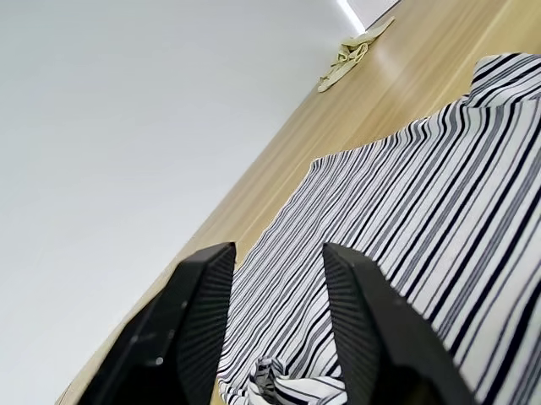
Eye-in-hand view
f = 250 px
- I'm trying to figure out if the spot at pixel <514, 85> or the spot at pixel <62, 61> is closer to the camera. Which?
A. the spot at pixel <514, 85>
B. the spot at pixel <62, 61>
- A
